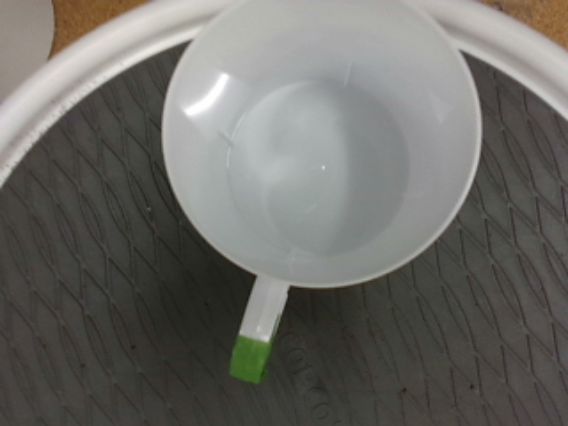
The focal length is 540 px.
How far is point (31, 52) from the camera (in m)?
0.38
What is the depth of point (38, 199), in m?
0.21
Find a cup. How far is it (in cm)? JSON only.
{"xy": [322, 121], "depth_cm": 19.7}
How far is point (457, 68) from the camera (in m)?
0.13
